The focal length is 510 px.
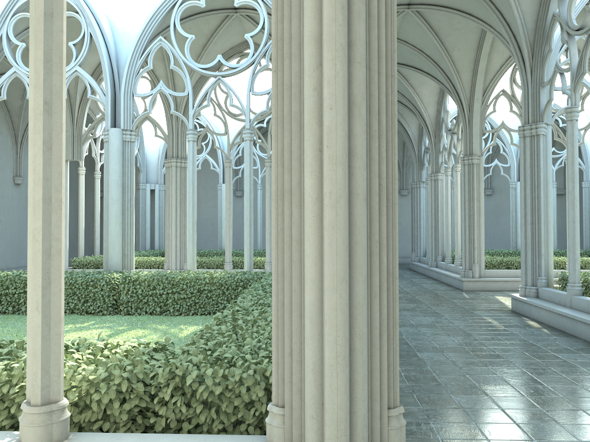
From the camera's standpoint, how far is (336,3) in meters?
2.58

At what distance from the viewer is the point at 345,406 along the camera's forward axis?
2551 millimetres

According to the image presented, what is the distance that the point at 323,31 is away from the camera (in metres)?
2.63

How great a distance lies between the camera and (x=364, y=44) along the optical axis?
106 inches

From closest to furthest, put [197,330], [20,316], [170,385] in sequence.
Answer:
[170,385], [197,330], [20,316]

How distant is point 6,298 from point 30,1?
921 centimetres

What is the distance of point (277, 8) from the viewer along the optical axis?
2.88m

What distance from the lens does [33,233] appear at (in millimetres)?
2864

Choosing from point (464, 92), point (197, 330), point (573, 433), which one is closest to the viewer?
point (573, 433)

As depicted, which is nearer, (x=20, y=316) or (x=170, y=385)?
(x=170, y=385)

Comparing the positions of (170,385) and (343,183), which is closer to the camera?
(343,183)

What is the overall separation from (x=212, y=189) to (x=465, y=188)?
16529 mm

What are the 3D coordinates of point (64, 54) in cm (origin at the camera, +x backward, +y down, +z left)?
(-298, -97, 134)

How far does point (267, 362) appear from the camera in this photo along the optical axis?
3.56 meters

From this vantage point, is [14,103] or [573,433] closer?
[573,433]

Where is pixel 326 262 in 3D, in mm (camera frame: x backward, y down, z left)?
(-2572, 210, -161)

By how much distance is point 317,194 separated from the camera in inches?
104

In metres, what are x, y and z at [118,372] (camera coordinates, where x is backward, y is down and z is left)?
(-3.22, 0.95, 1.11)

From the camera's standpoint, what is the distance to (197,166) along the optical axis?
95.0 feet

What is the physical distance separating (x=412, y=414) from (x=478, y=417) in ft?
2.01

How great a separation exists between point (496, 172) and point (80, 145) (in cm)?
2146

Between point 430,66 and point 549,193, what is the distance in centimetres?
698

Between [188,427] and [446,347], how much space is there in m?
5.48
